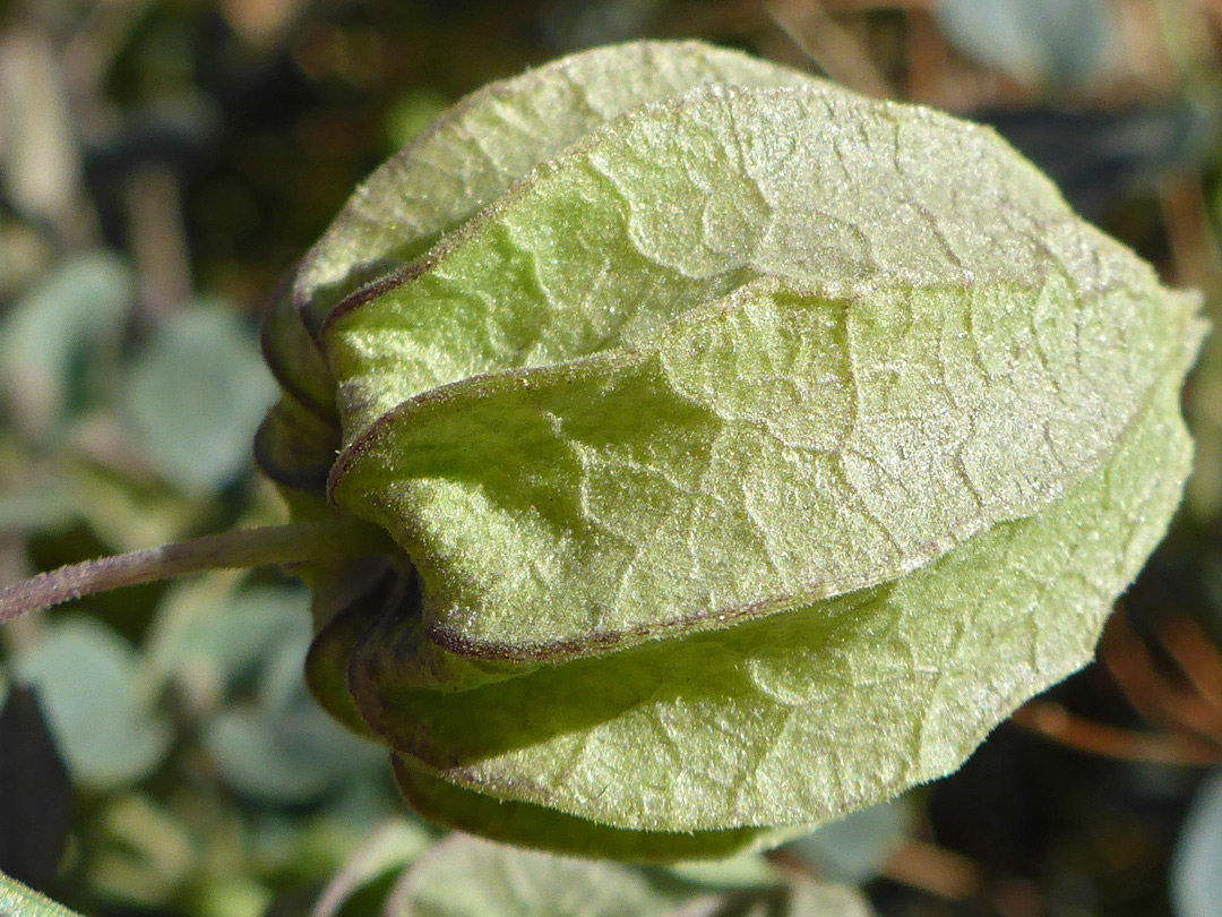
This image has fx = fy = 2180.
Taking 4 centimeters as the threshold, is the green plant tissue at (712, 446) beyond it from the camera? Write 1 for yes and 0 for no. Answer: 1
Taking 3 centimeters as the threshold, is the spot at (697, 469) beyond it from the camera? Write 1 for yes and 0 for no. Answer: 1
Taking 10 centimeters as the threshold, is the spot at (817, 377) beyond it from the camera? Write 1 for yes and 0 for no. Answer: 0
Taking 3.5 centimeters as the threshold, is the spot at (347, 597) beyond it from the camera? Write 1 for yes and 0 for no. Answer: 1
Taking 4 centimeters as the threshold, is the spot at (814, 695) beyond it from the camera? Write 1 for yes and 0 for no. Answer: 1
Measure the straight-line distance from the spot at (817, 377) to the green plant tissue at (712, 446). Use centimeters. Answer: 0.4 centimeters
